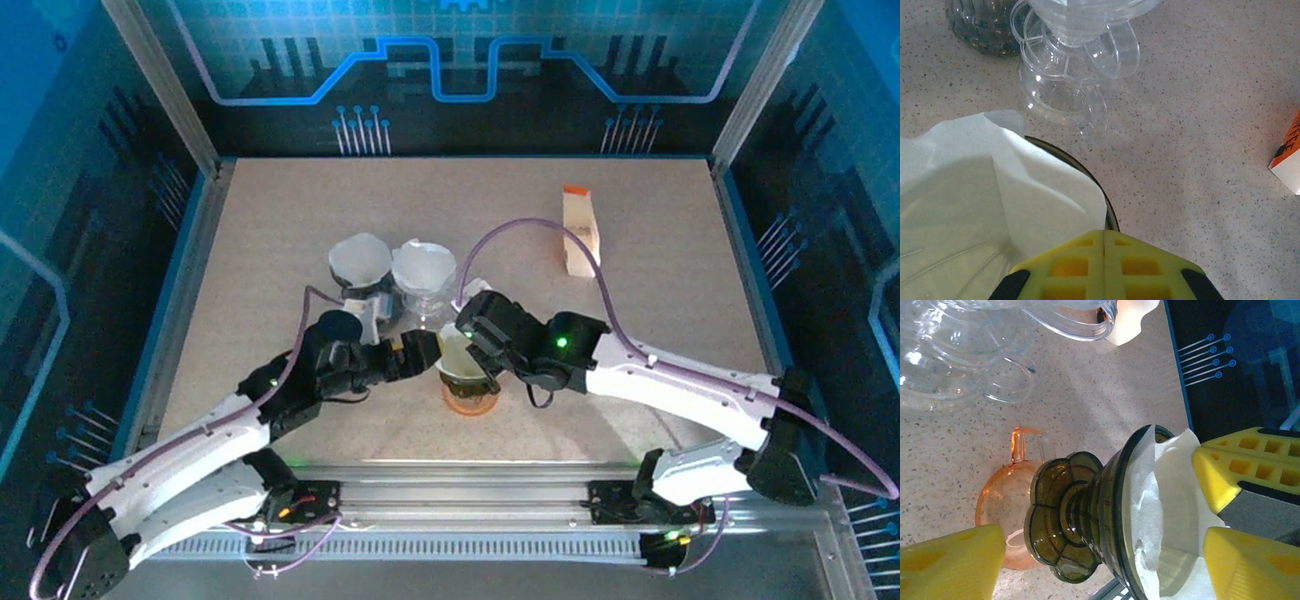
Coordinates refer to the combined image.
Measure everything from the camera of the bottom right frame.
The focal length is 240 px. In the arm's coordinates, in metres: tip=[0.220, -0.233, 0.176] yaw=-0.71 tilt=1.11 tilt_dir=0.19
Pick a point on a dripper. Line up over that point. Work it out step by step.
Dripper: at (1087, 525)
Where the gripper would land: (943, 530)
Gap right in the picture ≈ 0.035 m
Gap up in the picture ≈ 0.005 m
Picture right, in the arm's axes = (cos(yaw), sin(yaw)) = (cos(-0.71), sin(-0.71)) = (0.758, -0.652)
Picture up, in the arm's axes = (-sin(yaw), cos(yaw)) = (0.652, 0.758)
Move = gap right * picture right + gap up * picture up = 0.035 * (0.758, -0.652) + 0.005 * (0.652, 0.758) = (0.030, -0.019) m
Target = tip + move = (0.220, -0.233) + (0.030, -0.019) = (0.250, -0.252) m
Length of the move = sqrt(0.030^2 + (-0.019)^2) = 0.036 m
Lined up to begin with (within 0.02 m)? 0.036 >= 0.02, so no
